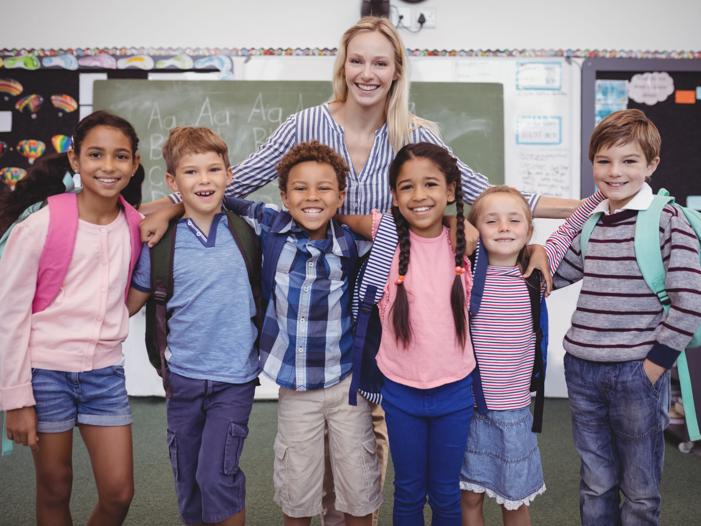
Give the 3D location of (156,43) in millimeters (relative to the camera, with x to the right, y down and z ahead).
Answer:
(-1227, -1382, 3221)

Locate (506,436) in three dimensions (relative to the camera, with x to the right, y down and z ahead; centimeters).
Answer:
(41, 45, 132)

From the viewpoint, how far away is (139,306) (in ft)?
4.72

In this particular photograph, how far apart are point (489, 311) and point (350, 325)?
38 centimetres

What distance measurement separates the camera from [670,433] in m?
2.65

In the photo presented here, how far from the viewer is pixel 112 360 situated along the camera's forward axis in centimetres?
136

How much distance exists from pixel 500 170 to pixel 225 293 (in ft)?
7.80

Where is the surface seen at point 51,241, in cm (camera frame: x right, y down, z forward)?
(-75, -5, 128)

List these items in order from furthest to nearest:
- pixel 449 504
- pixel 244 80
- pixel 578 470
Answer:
1. pixel 244 80
2. pixel 578 470
3. pixel 449 504

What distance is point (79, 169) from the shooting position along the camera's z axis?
1.37 metres

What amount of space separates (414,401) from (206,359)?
56 cm

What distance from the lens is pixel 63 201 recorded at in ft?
4.35

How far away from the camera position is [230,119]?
320 centimetres

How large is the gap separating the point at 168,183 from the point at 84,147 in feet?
0.76

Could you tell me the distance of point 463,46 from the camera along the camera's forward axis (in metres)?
3.24

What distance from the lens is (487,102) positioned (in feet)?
10.5

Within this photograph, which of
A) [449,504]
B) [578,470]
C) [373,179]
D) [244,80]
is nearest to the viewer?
[449,504]

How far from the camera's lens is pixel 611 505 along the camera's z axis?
1.39 meters

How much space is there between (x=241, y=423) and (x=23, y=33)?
3.19 meters

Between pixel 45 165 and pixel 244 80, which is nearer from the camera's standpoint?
pixel 45 165

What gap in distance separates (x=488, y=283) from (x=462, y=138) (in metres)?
2.06

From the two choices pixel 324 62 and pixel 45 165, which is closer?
pixel 45 165

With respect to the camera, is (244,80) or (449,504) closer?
(449,504)
